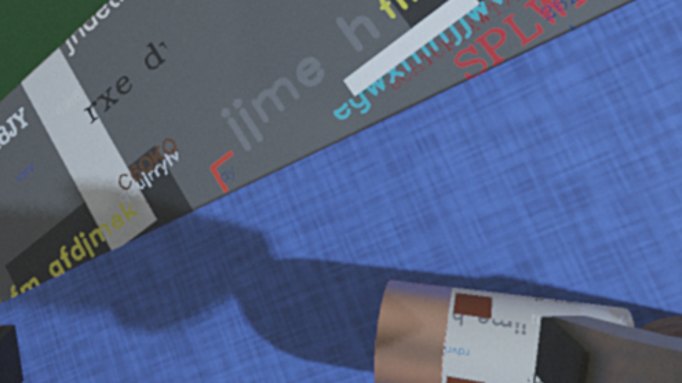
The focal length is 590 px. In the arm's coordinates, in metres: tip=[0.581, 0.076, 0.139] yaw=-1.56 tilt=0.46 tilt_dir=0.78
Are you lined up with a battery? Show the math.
Battery: at (470, 349)
Where the gripper would land: (349, 310)
Error right in the picture ≈ 0.038 m
Error up in the picture ≈ -0.005 m
Picture right, in the arm's axes = (cos(yaw), sin(yaw)) = (cos(-1.56), sin(-1.56)) = (0.011, -1.000)
Picture up, in the arm's axes = (-sin(yaw), cos(yaw)) = (1.000, 0.011)
Move = error right × picture right + error up × picture up = 0.038 × (0.011, -1.000) + (-0.005) × (1.000, 0.011) = (-0.005, -0.038) m
New position = tip + move = (0.581, 0.076) + (-0.005, -0.038) = (0.576, 0.038) m
Length of the move = √((-0.005)² + (-0.038)²) = 0.038 m
Lined up (within 0.02 m)? 0.038 ≥ 0.02, so no
